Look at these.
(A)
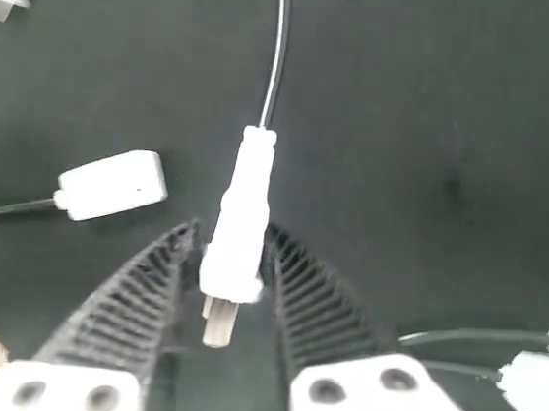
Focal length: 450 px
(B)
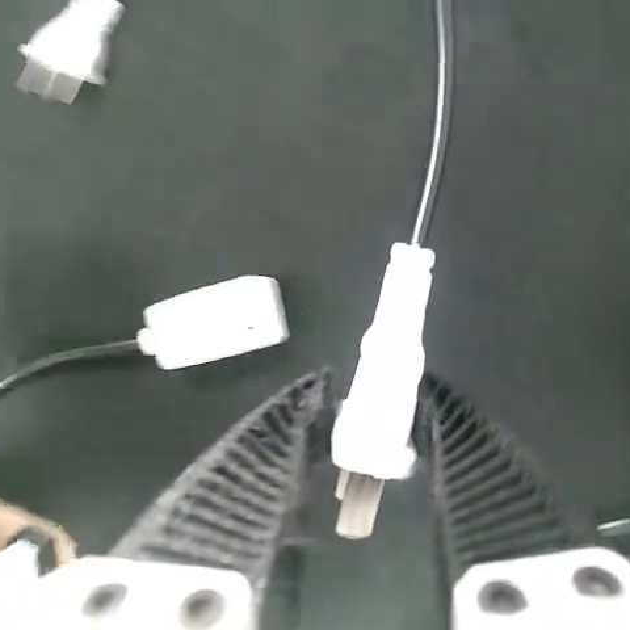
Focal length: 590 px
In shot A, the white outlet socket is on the left.
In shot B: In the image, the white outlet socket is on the left.
